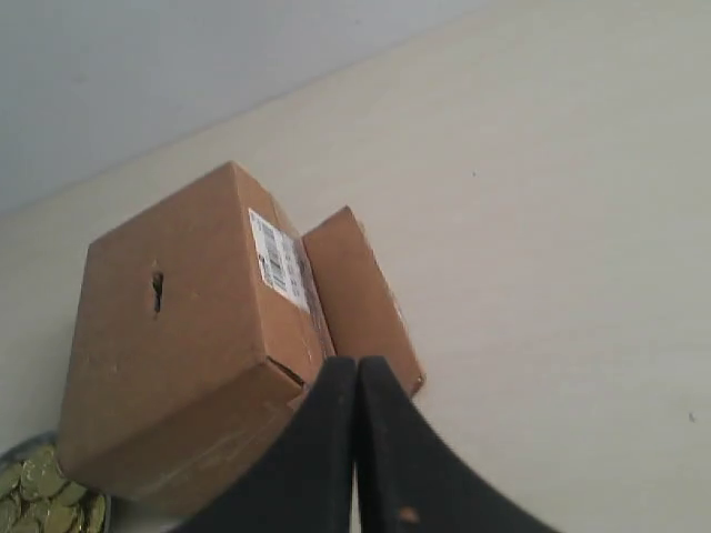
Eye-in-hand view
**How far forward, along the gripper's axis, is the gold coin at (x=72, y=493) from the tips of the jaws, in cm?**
21.2 cm

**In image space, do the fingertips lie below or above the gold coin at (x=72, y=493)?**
above

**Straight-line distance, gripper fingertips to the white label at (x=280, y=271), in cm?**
23.1 cm

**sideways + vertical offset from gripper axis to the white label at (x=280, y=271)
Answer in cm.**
left 4.3 cm, down 6.4 cm

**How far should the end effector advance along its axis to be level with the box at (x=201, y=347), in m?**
0.157 m

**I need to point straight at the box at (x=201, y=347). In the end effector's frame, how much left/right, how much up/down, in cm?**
left 7.9 cm, down 8.2 cm

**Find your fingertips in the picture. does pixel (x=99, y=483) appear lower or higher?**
lower

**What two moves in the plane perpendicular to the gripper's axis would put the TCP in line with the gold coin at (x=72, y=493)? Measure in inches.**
left 7.9 in, down 9.2 in

